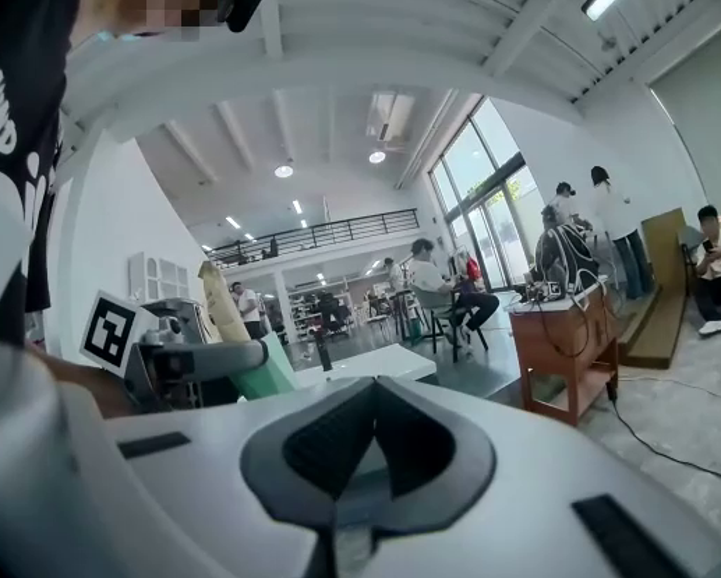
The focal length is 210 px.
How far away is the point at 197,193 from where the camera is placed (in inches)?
236.57

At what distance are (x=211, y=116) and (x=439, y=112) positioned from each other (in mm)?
5789

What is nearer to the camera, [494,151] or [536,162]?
[536,162]

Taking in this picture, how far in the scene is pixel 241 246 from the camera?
686.4 centimetres

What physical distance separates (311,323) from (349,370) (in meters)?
5.872

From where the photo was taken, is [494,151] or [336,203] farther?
[336,203]

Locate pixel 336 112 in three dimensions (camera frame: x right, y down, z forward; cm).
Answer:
(-73.2, -471.7, 460.6)

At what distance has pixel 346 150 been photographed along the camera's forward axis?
20.211ft

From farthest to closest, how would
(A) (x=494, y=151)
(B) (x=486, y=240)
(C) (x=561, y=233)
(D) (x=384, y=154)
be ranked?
(D) (x=384, y=154) > (B) (x=486, y=240) > (A) (x=494, y=151) > (C) (x=561, y=233)

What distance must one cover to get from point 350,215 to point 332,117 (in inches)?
125.85

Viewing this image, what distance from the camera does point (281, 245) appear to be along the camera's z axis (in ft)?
22.901

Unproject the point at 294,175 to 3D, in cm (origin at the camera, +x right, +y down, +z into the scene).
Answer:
(-231.9, -387.7, 658.0)

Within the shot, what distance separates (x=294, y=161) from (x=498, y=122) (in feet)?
20.440

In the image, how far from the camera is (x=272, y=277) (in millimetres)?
6658

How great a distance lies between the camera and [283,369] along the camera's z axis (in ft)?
0.726

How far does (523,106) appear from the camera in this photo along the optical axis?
226.6 centimetres

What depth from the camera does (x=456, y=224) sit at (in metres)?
5.894

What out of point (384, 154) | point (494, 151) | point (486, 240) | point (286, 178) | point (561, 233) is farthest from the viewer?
point (286, 178)

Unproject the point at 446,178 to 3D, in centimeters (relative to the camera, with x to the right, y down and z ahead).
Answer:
(264.7, -343.9, 567.8)

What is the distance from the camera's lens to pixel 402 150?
586.0 cm

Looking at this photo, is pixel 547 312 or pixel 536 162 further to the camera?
pixel 536 162

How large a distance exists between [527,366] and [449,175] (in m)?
6.171

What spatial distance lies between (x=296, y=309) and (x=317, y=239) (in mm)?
2428
